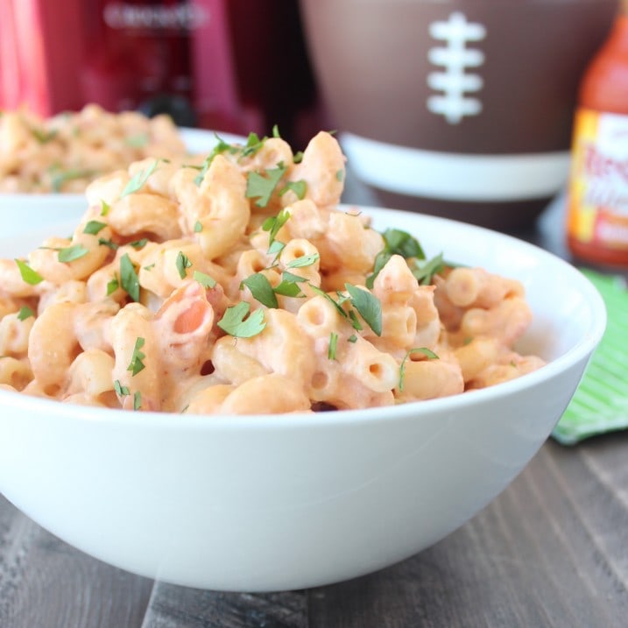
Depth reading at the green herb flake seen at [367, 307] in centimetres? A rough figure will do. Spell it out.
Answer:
thirty-six centimetres
